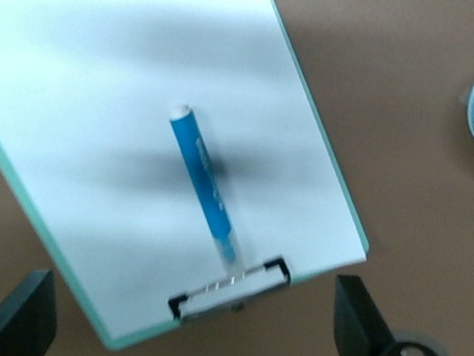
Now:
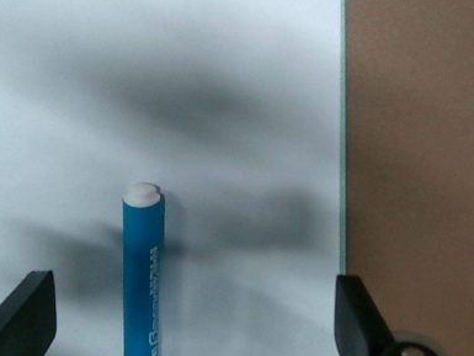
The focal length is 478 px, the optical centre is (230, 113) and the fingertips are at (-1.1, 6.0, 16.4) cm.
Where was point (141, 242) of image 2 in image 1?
[188, 139]
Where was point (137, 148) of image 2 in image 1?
[166, 86]
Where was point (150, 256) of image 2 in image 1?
[197, 146]
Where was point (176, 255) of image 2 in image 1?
[212, 141]
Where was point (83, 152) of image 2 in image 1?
[136, 95]
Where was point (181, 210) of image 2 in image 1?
[205, 114]
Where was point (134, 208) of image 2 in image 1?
[177, 121]
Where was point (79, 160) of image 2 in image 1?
[135, 101]
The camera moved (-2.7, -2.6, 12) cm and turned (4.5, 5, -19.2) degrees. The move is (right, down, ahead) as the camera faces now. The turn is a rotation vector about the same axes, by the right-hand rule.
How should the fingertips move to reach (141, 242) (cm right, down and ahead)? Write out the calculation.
Same point in image 1: (188, 139)
Lens distortion: small
Corrected for the turn = (188, 139) rotated by (-4.5, -5, 19.2) degrees = (133, 154)
Disparity in y = 154 - 242 = -88 px
Pixels from centre = 154 - 113 = 41 px
Depth = (focal length * move down - pixels from centre * move ahead) / disparity = (478 * (-2.6) - 41 * 12) / (-88) = (-1242.8 - 492) / (-88) = -1734.8 / (-88) = 19.7 cm
Right of the camera = (x - centre x) * depth / focal length = (141 - 230) * 19.7 / 478 = -3.7 cm
Down from the camera = (y - centre y) * depth / focal length = (242 - 113) * 19.7 / 478 = 5.3 cm
Offset = (right, down, depth) - fingertips = (-3.7, 5.3, 19.7) - (-1.1, 6.0, 16.4) = (-2.6, -0.7, 3.3) cm
Between the fingers? no
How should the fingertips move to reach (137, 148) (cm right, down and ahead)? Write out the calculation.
Same point in image 1: (166, 86)
Lens distortion: small
Corrected for the turn = (166, 86) rotated by (-4.5, -5, 19.2) degrees = (130, 96)
Disparity in y = 96 - 148 = -52 px
Pixels from centre = 96 - 113 = -17 px
Depth = (focal length * move down - pixels from centre * move ahead) / disparity = (478 * (-2.6) - (-17) * 12) / (-52) = (-1242.8 - (-204)) / (-52) = -1038.8 / (-52) = 20.0 cm
Right of the camera = (x - centre x) * depth / focal length = (137 - 230) * 20.0 / 478 = -3.9 cm
Down from the camera = (y - centre y) * depth / focal length = (148 - 113) * 20.0 / 478 = 1.5 cm
Offset = (right, down, depth) - fingertips = (-3.9, 1.5, 20.0) - (-1.1, 6.0, 16.4) = (-2.8, -4.5, 3.6) cm
Between the fingers? no
